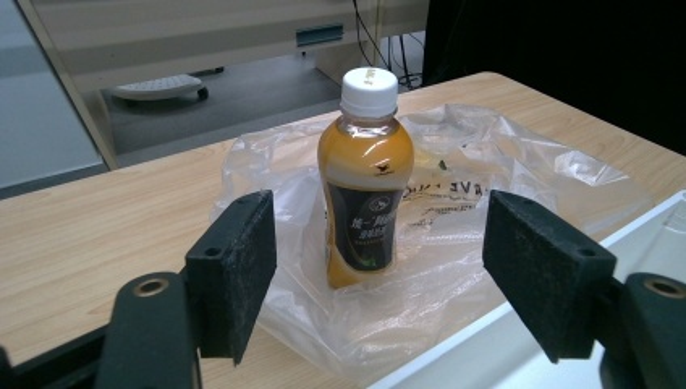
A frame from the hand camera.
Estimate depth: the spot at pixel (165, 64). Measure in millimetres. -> 1226
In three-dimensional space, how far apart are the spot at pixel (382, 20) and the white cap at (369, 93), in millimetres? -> 1548
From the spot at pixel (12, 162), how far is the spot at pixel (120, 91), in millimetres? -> 579
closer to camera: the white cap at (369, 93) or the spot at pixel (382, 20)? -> white cap at (369, 93)
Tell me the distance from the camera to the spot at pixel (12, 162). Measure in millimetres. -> 1138
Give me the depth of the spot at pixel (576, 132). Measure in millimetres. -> 475
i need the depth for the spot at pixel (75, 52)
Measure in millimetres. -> 1073
